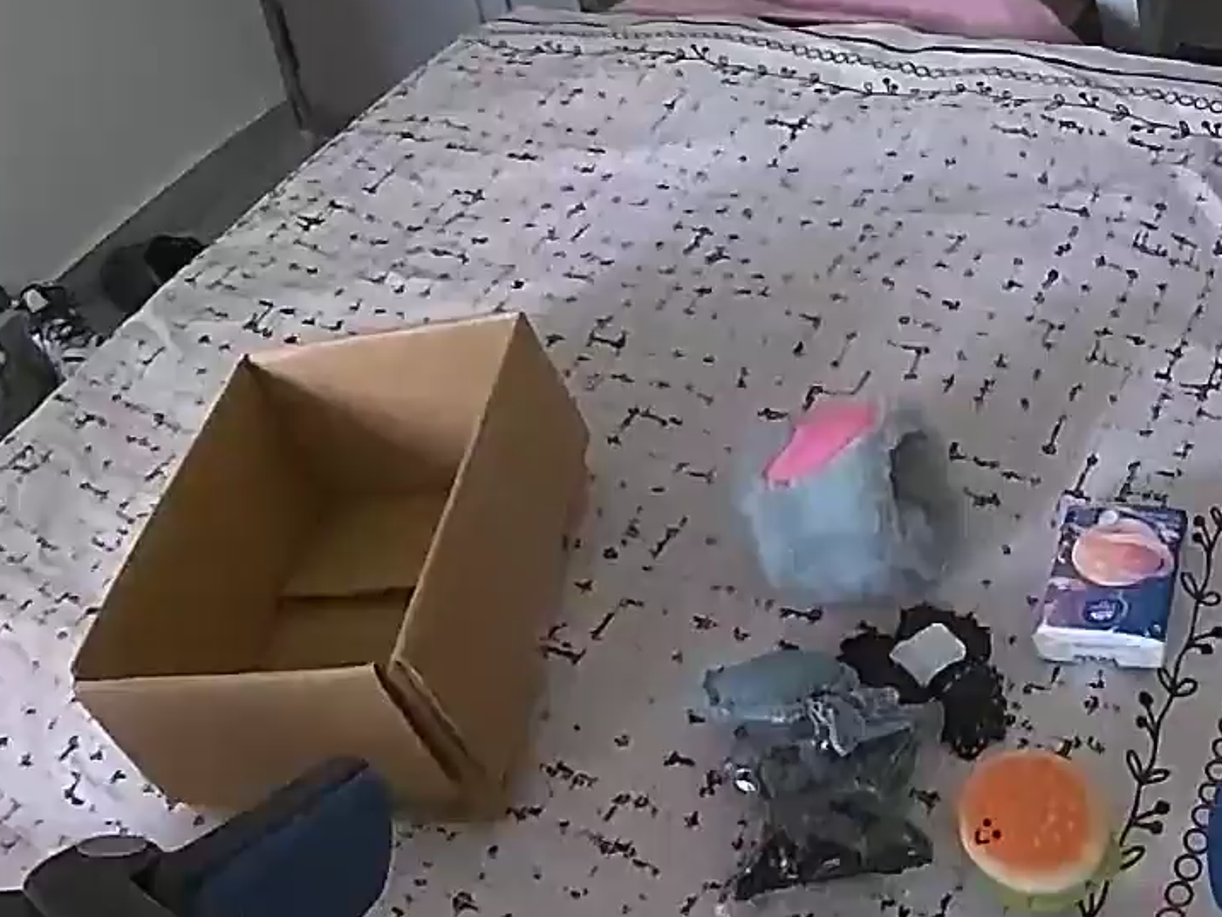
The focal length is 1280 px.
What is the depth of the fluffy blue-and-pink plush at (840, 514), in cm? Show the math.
Physical size ≈ 8.4 cm
Edge pixels: (752, 541), (951, 482)
Apparent size = sqrt((951 - 752)^2 + (541 - 482)^2) = 208 px
Depth = focal length * physical size / apparent size = 1280 * 8.4 / 208 = 51.7 cm
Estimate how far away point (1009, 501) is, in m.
0.552
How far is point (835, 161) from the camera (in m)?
0.789
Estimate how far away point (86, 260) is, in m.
1.638
